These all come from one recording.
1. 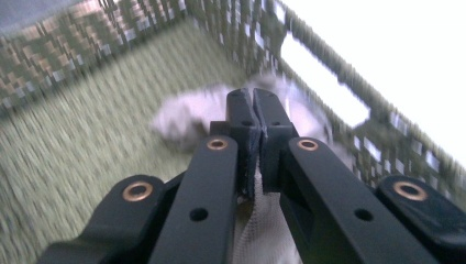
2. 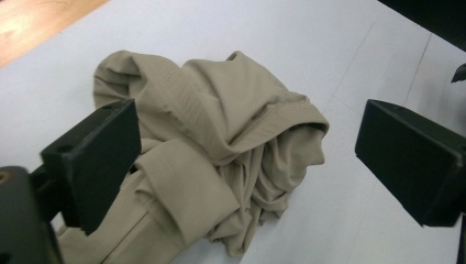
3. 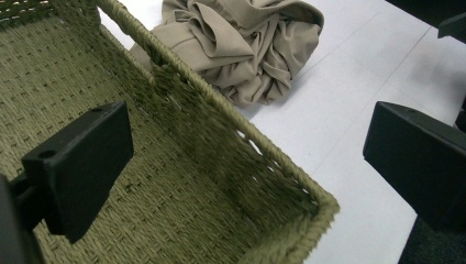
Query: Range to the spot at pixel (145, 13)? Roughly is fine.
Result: 341 mm
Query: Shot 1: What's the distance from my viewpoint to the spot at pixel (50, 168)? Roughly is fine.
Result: 222 mm
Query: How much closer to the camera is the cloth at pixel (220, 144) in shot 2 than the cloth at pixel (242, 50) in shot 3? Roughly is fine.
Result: 73 mm
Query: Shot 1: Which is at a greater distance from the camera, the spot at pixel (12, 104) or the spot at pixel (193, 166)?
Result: The spot at pixel (12, 104)
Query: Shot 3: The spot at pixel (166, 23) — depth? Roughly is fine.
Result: 251 mm
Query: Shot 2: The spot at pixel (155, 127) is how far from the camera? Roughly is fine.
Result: 201 mm
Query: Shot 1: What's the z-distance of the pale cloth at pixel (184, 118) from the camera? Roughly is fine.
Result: 217 mm
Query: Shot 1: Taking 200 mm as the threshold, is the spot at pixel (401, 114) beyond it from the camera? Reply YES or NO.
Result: NO
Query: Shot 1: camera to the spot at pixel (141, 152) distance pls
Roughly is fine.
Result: 232 mm
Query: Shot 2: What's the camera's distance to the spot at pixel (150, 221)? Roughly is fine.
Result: 153 mm
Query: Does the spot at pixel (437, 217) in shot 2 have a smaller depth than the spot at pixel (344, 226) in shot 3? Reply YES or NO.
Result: YES
